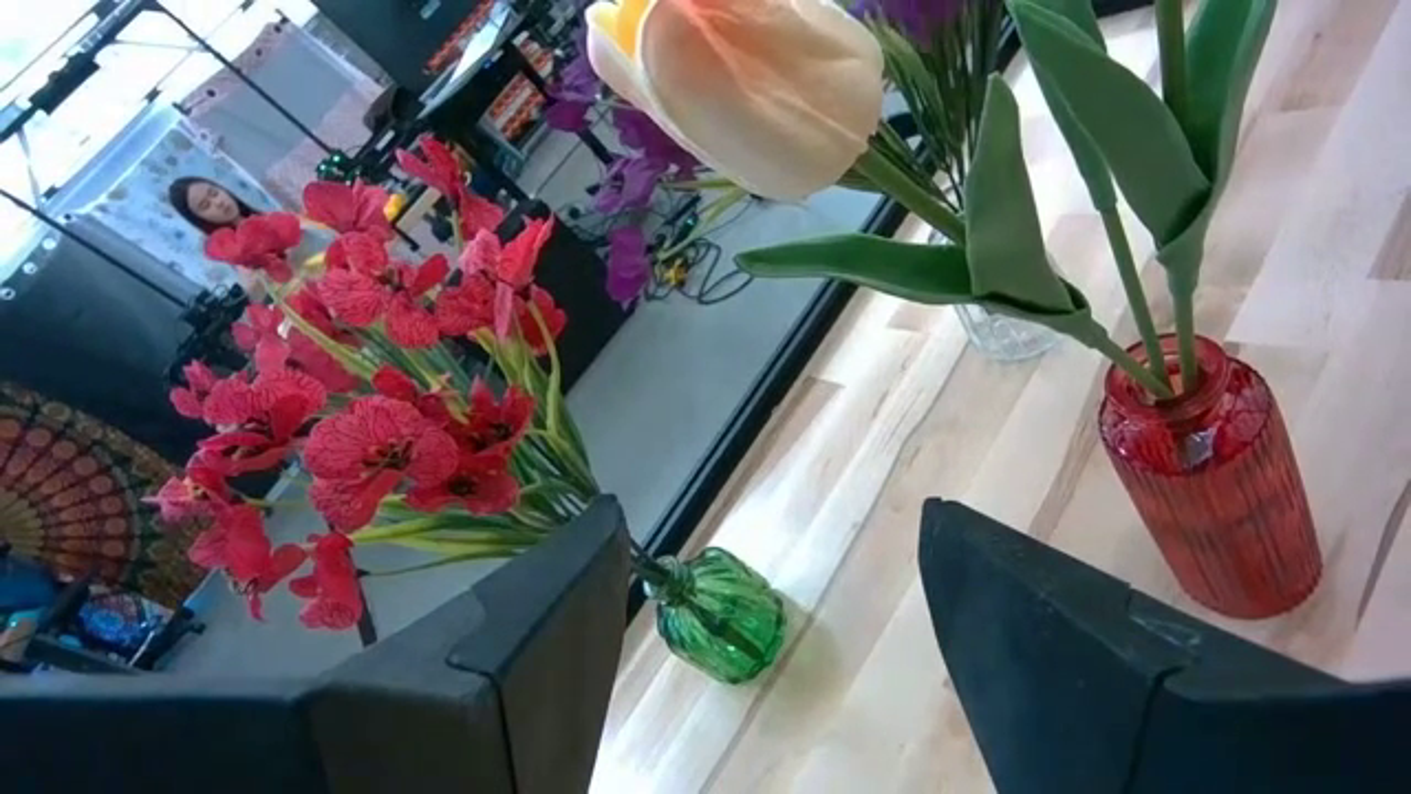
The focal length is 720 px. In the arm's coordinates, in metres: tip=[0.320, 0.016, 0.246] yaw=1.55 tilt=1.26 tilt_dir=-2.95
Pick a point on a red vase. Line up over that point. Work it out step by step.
Red vase: pixel (1198, 444)
Going straight down, the gripper lands: below the picture
Error right in the picture ≈ 0.078 m
Error up in the picture ≈ 0.091 m
Picture right, in the arm's axes = (cos(yaw), sin(yaw)) = (cos(1.55), sin(1.55)) = (0.021, 1.000)
Picture up, in the arm's axes = (-sin(yaw), cos(yaw)) = (-1.000, 0.021)
Move = error right × picture right + error up × picture up = 0.078 × (0.021, 1.000) + 0.091 × (-1.000, 0.021) = (-0.089, 0.080) m
Target = tip + move = (0.320, 0.016) + (-0.089, 0.080) = (0.231, 0.096) m
Distance to move = √((-0.089)² + 0.080²) = 0.120 m
Lined up before the move (within 0.02 m)? 0.120 ≥ 0.02, so no
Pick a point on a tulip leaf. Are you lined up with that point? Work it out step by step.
Tulip leaf: pixel (1114, 102)
Going straight down, the gripper lands: below the picture
Error right in the picture ≈ 0.081 m
Error up in the picture ≈ 0.082 m
Picture right, in the arm's axes = (cos(yaw), sin(yaw)) = (cos(1.55), sin(1.55)) = (0.021, 1.000)
Picture up, in the arm's axes = (-sin(yaw), cos(yaw)) = (-1.000, 0.021)
Move = error right × picture right + error up × picture up = 0.081 × (0.021, 1.000) + 0.082 × (-1.000, 0.021) = (-0.080, 0.083) m
Target = tip + move = (0.320, 0.016) + (-0.080, 0.083) = (0.240, 0.099) m
Distance to move = √((-0.080)² + 0.083²) = 0.115 m
Lined up (within 0.02 m)? 0.115 ≥ 0.02, so no
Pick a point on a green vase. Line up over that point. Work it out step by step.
Green vase: pixel (717, 603)
Going straight down, the gripper lands: below the picture
Error right in the picture ≈ -0.158 m
Error up in the picture ≈ 0.161 m
Picture right, in the arm's axes = (cos(yaw), sin(yaw)) = (cos(1.55), sin(1.55)) = (0.021, 1.000)
Picture up, in the arm's axes = (-sin(yaw), cos(yaw)) = (-1.000, 0.021)
Move = error right × picture right + error up × picture up = -0.158 × (0.021, 1.000) + 0.161 × (-1.000, 0.021) = (-0.164, -0.155) m
Target = tip + move = (0.320, 0.016) + (-0.164, -0.155) = (0.156, -0.139) m
Distance to move = √((-0.164)² + (-0.155)²) = 0.226 m
Lined up before the move (within 0.02 m)? 0.226 ≥ 0.02, so no
